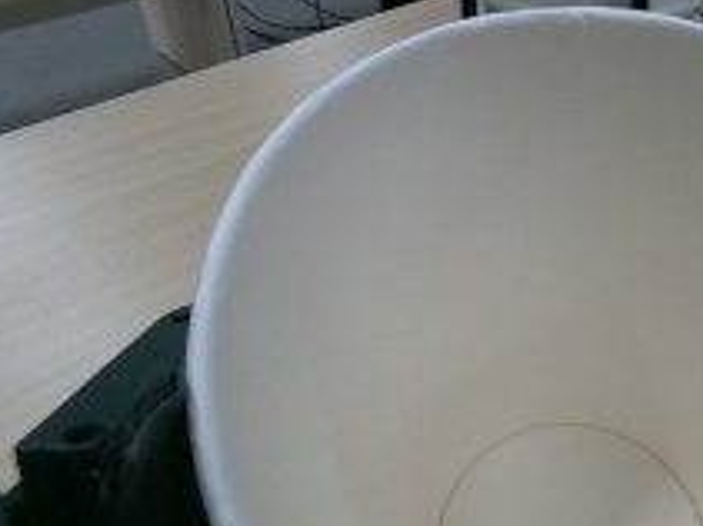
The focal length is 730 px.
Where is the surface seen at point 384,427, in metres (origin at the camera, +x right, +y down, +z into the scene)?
(0.005, 0.025, 0.112)

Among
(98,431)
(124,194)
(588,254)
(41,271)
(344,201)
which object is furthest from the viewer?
(124,194)

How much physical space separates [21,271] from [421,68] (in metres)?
0.29

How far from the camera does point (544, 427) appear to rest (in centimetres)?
15.3

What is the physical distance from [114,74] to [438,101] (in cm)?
201.5

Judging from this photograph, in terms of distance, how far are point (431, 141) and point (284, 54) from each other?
0.44 metres

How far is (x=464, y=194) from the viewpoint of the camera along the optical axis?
3.99 inches

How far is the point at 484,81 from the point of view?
0.09 metres

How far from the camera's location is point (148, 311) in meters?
0.31

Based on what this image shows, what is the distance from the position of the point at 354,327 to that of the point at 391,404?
2.1cm

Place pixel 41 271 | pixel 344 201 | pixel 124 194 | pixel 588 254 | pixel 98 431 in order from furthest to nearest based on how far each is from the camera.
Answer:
1. pixel 124 194
2. pixel 41 271
3. pixel 588 254
4. pixel 344 201
5. pixel 98 431

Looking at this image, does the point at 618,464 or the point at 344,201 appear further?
the point at 618,464

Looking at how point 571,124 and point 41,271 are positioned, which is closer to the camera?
point 571,124

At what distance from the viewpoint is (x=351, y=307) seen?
0.10 metres

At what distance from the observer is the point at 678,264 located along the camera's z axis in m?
0.10

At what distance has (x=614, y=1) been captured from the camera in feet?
0.72

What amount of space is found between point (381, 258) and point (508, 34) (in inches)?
1.31

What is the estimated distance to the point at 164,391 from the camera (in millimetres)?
76

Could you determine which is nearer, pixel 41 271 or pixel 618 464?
pixel 618 464

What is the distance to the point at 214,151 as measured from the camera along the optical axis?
0.41 metres

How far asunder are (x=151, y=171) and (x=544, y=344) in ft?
1.01

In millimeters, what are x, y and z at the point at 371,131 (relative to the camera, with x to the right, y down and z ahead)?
(3, -16, 91)

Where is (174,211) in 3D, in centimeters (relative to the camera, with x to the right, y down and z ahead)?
(-8.1, -2.4, 36.6)
